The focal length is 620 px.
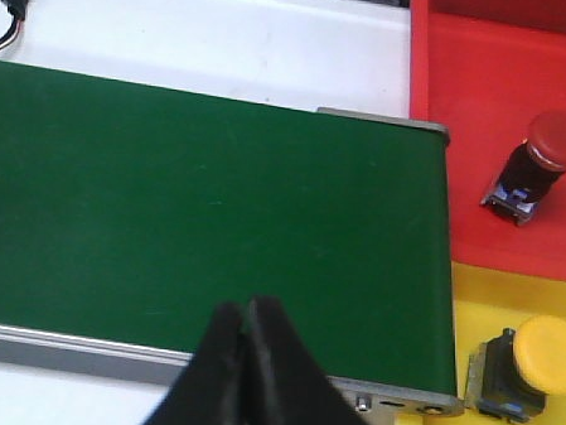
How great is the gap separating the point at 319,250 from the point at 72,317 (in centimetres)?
12.7

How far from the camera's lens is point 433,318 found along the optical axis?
0.32m

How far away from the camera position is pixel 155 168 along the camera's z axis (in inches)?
13.10

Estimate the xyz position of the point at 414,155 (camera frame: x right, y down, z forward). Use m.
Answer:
(0.075, -0.033, 0.361)

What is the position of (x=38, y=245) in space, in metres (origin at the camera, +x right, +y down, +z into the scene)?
(-0.122, 0.016, 0.304)

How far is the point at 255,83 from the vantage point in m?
0.45

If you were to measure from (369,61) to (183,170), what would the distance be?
0.695 ft

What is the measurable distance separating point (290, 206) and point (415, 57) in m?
0.18

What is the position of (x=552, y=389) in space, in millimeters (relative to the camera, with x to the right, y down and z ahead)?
(123, 80, 300)

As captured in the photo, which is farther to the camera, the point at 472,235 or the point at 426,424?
the point at 472,235

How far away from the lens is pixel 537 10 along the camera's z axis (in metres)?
0.50

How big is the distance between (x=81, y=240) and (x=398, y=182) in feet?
0.57

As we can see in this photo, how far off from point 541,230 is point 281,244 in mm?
202

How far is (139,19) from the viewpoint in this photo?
46.5 cm

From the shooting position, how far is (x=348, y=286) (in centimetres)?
31.9

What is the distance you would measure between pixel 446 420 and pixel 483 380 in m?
0.03

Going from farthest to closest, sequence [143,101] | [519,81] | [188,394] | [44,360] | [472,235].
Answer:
[519,81] > [472,235] > [143,101] > [44,360] > [188,394]

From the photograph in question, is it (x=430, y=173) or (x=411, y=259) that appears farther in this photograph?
(x=430, y=173)

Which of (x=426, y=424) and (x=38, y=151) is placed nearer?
(x=38, y=151)

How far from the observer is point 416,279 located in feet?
1.07

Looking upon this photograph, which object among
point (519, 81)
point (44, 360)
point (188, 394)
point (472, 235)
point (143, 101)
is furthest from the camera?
point (519, 81)

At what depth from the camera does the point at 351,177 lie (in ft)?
1.14

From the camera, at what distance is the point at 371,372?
30.1 centimetres
